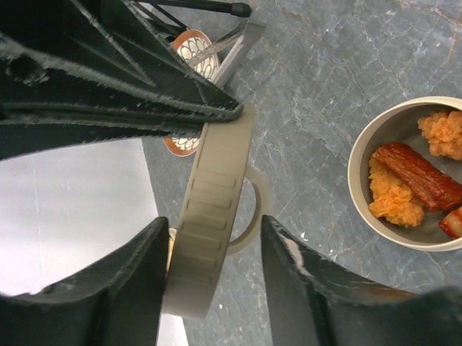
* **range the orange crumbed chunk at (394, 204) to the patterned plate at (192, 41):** 41.5 centimetres
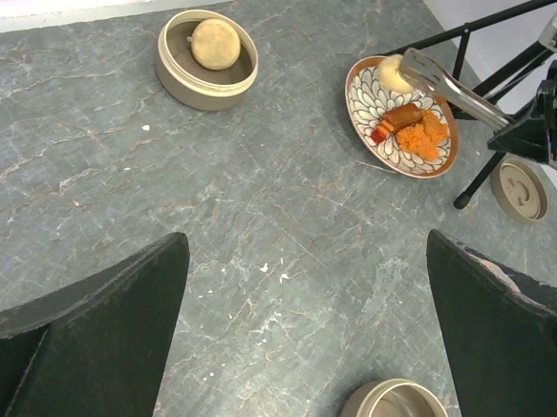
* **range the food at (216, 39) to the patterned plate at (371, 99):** 25.1 centimetres
